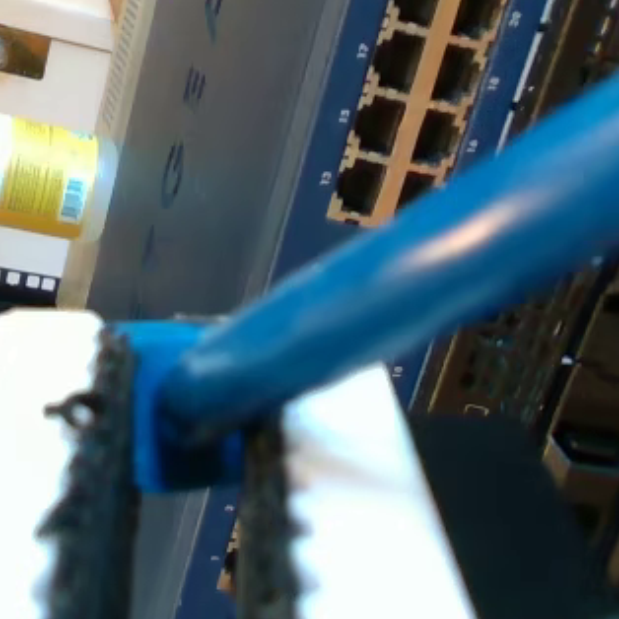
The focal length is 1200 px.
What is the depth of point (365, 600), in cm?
7.1
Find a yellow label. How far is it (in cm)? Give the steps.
Pixel: (4, 170)
Endpoints: (0, 223), (20, 118)
Apparent span = √((20 - 0)² + (223 - 118)²) = 107 px
Actual span ≈ 6.3 cm
Depth = focal length × actual span / apparent span = 1200 × 6.3 / 107 = 70.7 cm
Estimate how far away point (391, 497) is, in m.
0.082
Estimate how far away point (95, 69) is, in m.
2.600
